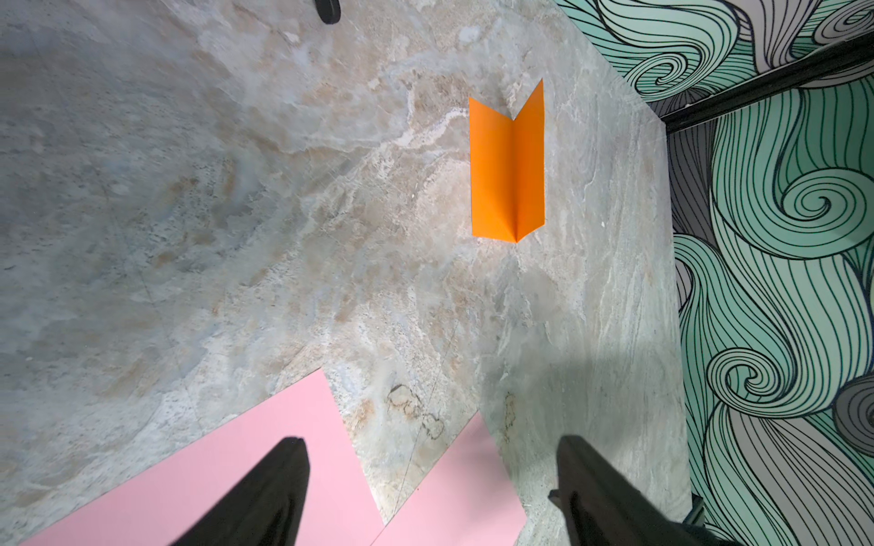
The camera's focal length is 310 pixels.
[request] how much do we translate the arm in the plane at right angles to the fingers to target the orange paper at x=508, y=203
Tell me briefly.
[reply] About 7.5 centimetres right and 1.4 centimetres up.
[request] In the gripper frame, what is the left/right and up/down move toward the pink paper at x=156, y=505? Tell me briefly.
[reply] Slide 12.7 centimetres left and 6.3 centimetres down.
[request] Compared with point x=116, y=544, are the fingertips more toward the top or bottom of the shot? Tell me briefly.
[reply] The fingertips are closer to the top edge than point x=116, y=544.
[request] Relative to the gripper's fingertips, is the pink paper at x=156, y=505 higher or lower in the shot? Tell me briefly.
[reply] In the shot, the pink paper at x=156, y=505 appears lower than the gripper's fingertips.
